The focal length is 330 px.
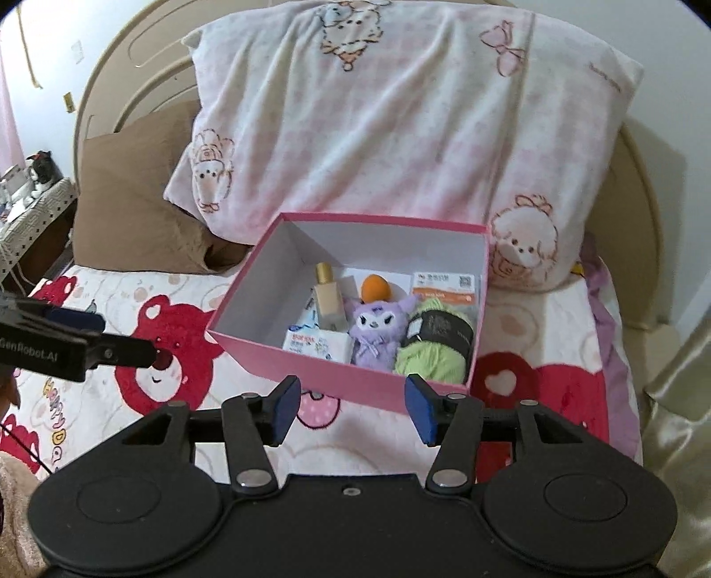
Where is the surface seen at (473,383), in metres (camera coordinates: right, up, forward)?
(0.142, -0.086, 0.361)

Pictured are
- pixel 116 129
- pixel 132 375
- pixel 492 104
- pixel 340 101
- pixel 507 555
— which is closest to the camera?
pixel 507 555

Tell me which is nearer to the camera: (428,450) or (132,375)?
(428,450)

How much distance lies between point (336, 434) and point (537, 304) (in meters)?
0.31

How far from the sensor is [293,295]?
1.627 feet

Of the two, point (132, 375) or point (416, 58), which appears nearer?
point (416, 58)

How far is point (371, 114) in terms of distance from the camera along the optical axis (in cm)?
36.3

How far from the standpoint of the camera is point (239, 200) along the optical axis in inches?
18.67

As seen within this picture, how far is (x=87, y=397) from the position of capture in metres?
0.43

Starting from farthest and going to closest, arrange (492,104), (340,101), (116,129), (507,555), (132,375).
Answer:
1. (116,129)
2. (132,375)
3. (340,101)
4. (492,104)
5. (507,555)

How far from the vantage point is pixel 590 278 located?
39.8cm

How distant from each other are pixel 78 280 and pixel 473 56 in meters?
0.98

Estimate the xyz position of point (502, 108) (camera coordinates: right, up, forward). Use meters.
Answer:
(0.173, 0.229, 0.300)

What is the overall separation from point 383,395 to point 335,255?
243mm

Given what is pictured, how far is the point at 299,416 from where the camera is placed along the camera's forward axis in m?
0.38

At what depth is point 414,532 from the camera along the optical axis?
45 millimetres

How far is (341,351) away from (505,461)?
0.22 metres

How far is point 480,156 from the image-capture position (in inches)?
13.51

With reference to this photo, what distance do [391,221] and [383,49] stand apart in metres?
0.23

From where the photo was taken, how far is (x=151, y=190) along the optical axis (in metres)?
0.53

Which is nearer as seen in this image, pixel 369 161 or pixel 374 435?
pixel 374 435

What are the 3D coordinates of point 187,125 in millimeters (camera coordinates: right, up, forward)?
(-301, 336, 483)

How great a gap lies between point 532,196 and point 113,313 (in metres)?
0.76
